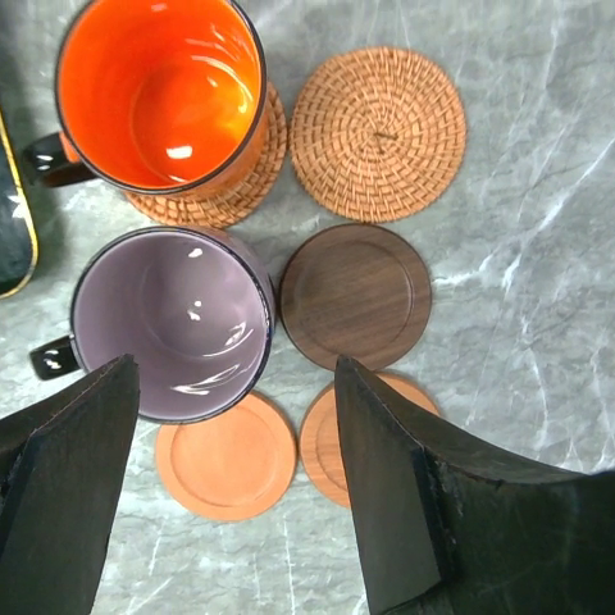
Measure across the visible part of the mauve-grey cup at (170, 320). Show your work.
Actual span ≈ 8.9 cm
Endpoints: (77, 283), (267, 359)
Span in pixels = sqrt((267 - 77)^2 + (359 - 283)^2) = 205 px
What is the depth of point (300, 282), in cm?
29.9
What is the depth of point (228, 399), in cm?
22.5
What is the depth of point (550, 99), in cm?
28.1
